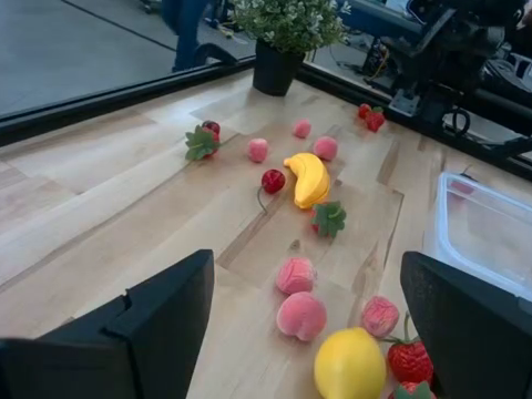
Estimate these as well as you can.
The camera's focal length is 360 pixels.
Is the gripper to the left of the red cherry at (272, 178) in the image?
no
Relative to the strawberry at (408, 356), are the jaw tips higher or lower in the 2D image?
higher
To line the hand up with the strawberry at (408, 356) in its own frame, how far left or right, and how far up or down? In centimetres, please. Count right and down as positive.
7.6, 12.0
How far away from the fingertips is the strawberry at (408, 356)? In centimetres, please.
16.8
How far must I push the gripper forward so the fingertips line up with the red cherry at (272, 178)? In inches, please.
9.2
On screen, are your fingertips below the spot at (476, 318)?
no
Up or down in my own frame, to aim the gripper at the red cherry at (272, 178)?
down
